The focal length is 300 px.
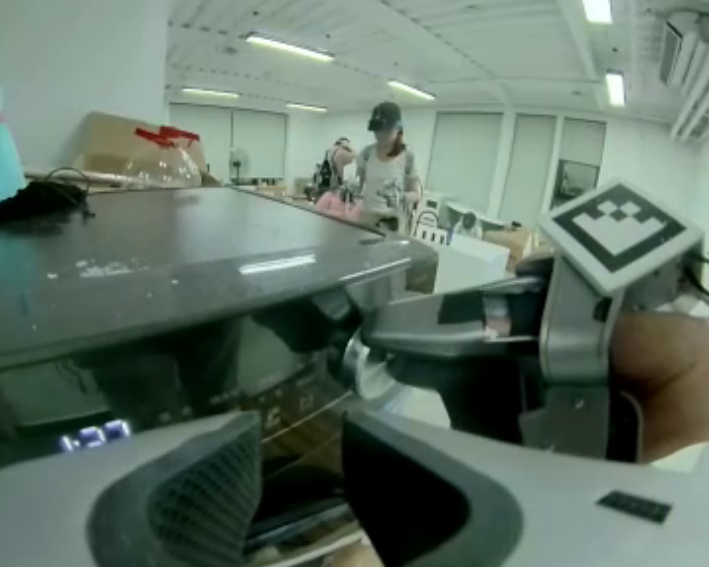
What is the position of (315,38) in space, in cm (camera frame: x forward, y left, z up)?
(317.5, 40.8, 319.3)

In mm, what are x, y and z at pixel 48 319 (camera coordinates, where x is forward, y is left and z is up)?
(89, 131, -18)

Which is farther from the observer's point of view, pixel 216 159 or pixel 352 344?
pixel 216 159

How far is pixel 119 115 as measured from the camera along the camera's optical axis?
3.329ft

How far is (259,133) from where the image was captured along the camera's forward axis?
5.374 m

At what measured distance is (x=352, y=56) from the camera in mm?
3736

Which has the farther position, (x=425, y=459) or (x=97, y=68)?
(x=97, y=68)

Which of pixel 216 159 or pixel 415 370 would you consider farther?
pixel 216 159

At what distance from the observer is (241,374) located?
141 millimetres

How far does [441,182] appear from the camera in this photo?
5.690 metres

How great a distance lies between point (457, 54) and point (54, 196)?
4.565m

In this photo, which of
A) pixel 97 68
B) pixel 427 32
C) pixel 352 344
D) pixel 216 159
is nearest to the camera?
pixel 352 344

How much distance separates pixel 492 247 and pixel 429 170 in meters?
3.303

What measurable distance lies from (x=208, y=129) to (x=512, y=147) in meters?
5.880

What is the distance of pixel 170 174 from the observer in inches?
28.57

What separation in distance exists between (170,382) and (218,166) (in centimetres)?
641.3

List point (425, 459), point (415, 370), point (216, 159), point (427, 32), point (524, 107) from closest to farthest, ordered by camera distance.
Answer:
point (425, 459) → point (415, 370) → point (427, 32) → point (524, 107) → point (216, 159)

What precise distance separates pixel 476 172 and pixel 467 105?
4.250 feet

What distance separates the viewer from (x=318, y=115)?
5.401 m

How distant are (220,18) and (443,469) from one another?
4242mm

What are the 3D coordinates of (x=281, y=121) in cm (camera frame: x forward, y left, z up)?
(552.2, 143.2, 336.0)

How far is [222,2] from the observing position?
2.174 meters

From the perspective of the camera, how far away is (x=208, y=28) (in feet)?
8.878
